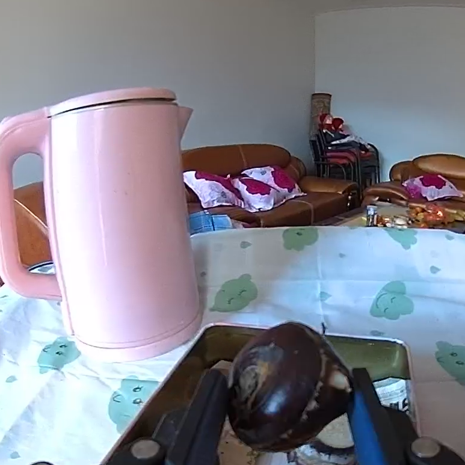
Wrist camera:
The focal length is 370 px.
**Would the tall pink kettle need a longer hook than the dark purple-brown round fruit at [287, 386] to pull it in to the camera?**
Yes

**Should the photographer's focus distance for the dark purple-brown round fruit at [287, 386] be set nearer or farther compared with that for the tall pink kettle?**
Nearer

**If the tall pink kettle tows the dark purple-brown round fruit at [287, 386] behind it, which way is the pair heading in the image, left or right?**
Left

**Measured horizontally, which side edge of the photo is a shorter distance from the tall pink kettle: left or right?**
Left

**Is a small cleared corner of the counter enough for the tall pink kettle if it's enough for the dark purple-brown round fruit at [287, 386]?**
No

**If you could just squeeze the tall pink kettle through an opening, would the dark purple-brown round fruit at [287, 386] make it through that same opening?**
Yes

